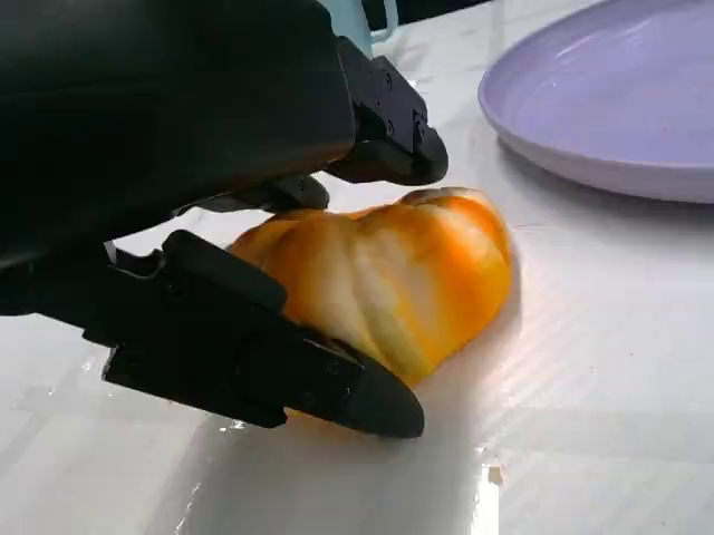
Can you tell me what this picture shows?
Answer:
A black robotic gripper is closing around a golden-brown, bread-like item on a shiny white surface, with a purple plate nearby.
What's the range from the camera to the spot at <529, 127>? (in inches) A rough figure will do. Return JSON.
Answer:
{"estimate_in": 8}
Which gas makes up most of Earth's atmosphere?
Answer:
Nitrogen
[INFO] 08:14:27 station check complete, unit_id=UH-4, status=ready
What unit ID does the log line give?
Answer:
UH-4
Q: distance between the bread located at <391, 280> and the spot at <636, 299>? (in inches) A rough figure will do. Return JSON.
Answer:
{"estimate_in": 3}
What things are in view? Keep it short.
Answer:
A black gripper, a bread-like item, a purple plate, part of a light blue object and a white surface.
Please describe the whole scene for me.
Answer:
My black gripper reaches in from the left, with its fingers around an orange and cream item that looks like a bread roll. It rests on a glossy white surface that has some scuffs and reflections. A light purple plate is partly visible at the upper right, and part of a light blue object shows at the top.
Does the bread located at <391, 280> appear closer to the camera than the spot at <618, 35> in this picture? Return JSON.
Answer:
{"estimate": true}
